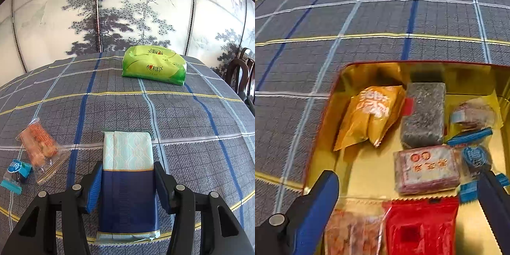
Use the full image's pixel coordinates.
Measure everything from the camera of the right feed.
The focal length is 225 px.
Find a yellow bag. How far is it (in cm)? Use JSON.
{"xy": [370, 115], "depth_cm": 18.8}
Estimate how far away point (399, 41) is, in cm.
29.2
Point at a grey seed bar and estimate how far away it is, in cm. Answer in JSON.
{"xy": [423, 114], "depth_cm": 19.4}
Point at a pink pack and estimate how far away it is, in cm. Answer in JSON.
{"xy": [426, 168], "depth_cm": 17.1}
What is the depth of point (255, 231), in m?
0.062
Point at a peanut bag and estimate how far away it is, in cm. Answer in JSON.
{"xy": [352, 250], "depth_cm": 14.1}
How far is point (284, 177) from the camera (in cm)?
19.8
